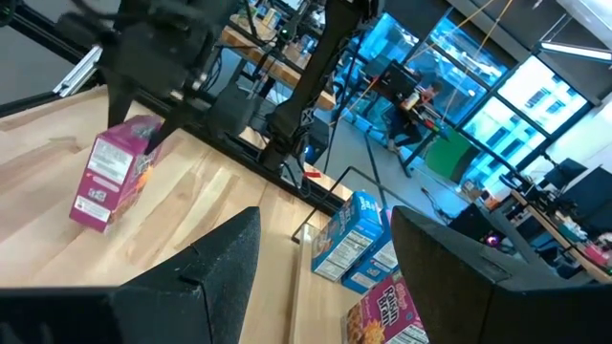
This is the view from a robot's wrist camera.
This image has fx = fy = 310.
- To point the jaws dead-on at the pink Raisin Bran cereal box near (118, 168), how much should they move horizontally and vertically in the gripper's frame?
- 199mm left / 53mm down
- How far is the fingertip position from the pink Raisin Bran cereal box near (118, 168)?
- 284mm
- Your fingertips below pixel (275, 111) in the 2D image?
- yes
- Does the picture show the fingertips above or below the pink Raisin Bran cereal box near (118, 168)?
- below
